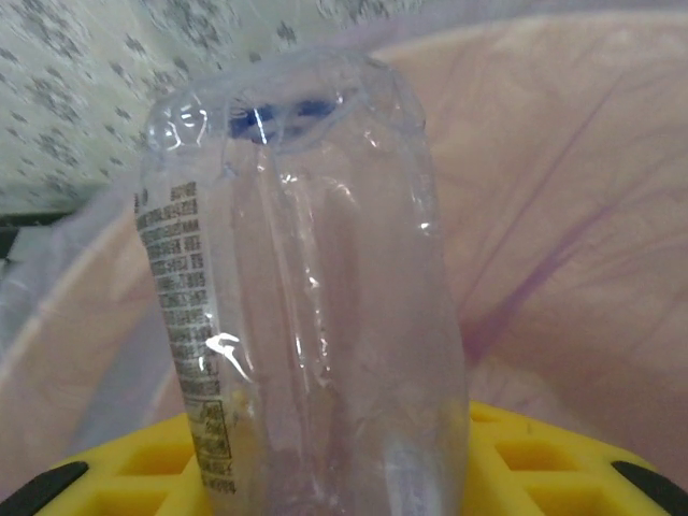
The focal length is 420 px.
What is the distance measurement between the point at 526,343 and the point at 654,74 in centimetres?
21.2

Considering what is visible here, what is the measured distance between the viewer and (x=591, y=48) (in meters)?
0.115

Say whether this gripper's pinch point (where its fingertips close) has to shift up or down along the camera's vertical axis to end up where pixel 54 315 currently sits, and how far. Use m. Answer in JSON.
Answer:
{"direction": "up", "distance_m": 0.021}

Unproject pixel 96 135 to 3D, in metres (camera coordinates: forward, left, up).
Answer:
(0.402, 0.241, 0.119)

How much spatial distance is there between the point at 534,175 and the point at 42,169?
0.527 meters

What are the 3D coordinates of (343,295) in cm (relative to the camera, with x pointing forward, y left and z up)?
(8.0, 0.0, -0.7)

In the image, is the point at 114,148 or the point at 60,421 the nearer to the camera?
the point at 60,421

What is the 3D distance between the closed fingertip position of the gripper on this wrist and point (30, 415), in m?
0.077

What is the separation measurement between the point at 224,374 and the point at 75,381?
0.074m

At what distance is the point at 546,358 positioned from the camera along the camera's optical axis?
293mm

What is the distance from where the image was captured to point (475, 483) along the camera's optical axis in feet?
0.210

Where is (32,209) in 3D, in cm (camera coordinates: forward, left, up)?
(57.3, 43.1, 6.8)

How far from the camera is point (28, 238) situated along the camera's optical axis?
18.35 inches

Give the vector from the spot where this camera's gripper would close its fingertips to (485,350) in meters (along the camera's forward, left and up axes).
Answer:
(0.237, -0.109, -0.037)

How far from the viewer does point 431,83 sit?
126 mm

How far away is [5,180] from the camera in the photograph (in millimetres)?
510

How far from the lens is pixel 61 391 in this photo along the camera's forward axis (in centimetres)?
10.6

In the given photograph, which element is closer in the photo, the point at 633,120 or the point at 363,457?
the point at 363,457

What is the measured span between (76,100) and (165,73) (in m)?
0.103

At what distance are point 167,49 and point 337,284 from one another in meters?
0.293

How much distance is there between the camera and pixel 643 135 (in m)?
0.135

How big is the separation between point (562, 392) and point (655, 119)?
243mm

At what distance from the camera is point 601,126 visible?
0.445 feet

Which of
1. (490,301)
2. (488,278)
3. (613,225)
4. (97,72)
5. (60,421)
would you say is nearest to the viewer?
(60,421)

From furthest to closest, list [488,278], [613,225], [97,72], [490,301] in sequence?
[97,72] → [490,301] → [488,278] → [613,225]

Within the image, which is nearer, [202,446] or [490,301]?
[202,446]

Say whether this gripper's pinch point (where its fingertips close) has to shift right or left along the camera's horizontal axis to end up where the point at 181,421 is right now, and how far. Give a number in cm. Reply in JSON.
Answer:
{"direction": "left", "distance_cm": 3.2}
